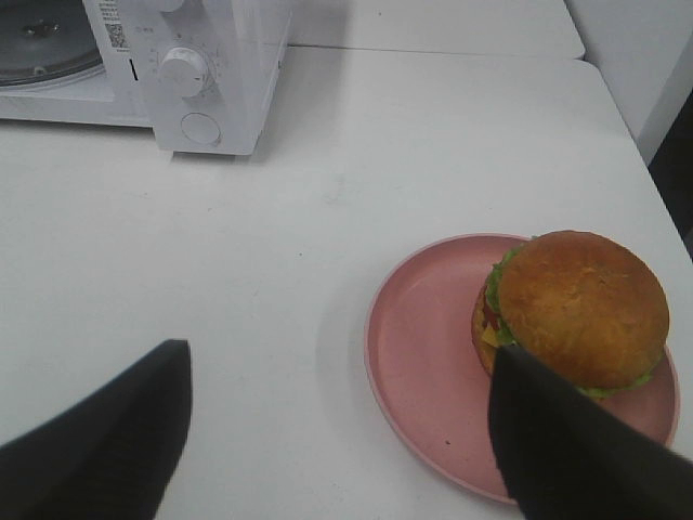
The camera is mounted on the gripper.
Centering the tool tip on the burger at column 574, row 314 calls for a sideways translation of 13.6 cm right.
Ignoring sideways offset, the burger at column 574, row 314 is ahead of the fingertips along the tool axis by 17.7 cm.
